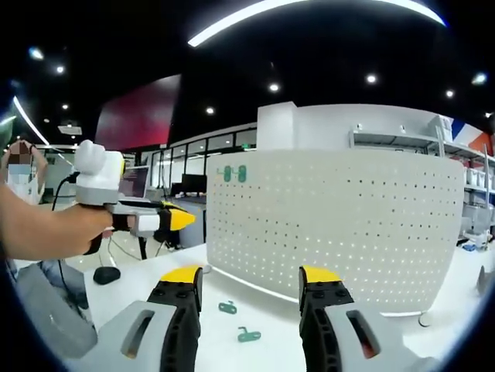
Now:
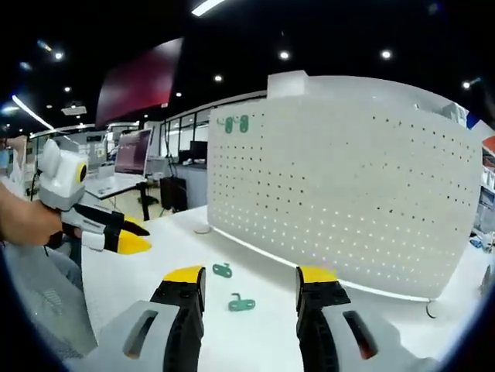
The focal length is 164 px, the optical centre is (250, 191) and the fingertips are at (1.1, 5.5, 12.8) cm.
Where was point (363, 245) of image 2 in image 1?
[355, 267]
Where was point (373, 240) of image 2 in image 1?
[364, 262]
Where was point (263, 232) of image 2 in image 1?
[262, 272]
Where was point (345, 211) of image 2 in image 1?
[337, 240]
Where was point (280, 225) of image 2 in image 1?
[277, 266]
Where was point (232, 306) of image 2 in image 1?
[239, 338]
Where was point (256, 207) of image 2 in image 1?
[255, 249]
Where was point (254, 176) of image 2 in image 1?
[253, 222]
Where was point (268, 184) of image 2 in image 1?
[266, 229]
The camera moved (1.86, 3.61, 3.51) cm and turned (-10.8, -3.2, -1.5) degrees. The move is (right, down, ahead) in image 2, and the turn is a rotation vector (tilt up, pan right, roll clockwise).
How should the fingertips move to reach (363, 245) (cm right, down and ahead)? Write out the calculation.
Match in image 1: (355, 267)
Lens distortion: too large to triangulate
Depth by eye ≈ 24.1 cm
Right of the camera ≈ 21.1 cm
Down from the camera ≈ 10.0 cm
Offset = (right, down, depth) - fingertips = (21.1, 10.0, 24.1) - (1.1, 5.5, 12.8) = (20.0, 4.5, 11.3) cm
Would closing now pinch that exact spot? no
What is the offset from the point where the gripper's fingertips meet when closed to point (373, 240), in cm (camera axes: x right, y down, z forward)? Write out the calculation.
Match in image 1: (364, 262)
Lens distortion: too large to triangulate
Depth by eye ≈ 22.7 cm
Right of the camera ≈ 22.4 cm
Down from the camera ≈ 8.9 cm
Offset = (right, down, depth) - fingertips = (22.4, 8.9, 22.7) - (1.1, 5.5, 12.8) = (21.3, 3.4, 9.9) cm
Would closing now pinch that exact spot? no
